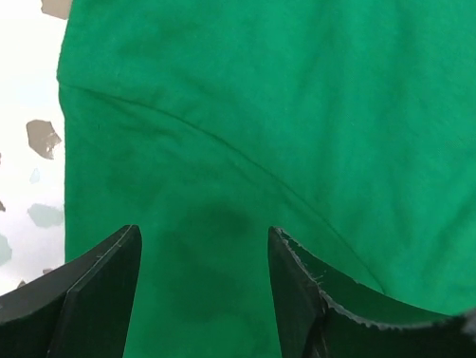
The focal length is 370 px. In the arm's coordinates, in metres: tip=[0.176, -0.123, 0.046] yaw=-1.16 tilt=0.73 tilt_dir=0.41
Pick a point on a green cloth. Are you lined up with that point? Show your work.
Green cloth: pixel (321, 90)
Spot straight below the gripper: (205, 215)
Offset right in the picture ~ 0.055 m
Offset up in the picture ~ 0.061 m
Picture right, in the arm's axes = (cos(yaw), sin(yaw)) = (cos(-1.16), sin(-1.16)) = (0.399, -0.917)
Picture up, in the arm's axes = (-sin(yaw), cos(yaw)) = (0.917, 0.399)
Move = offset right * picture right + offset up * picture up = 0.055 * (0.399, -0.917) + 0.061 * (0.917, 0.399) = (0.078, -0.026) m
New position = tip + move = (0.176, -0.123) + (0.078, -0.026) = (0.254, -0.149) m
Distance to move = sqrt(0.078**2 + (-0.026)**2) = 0.082 m
Lined up (within 0.02 m)? 0.082 >= 0.02, so no
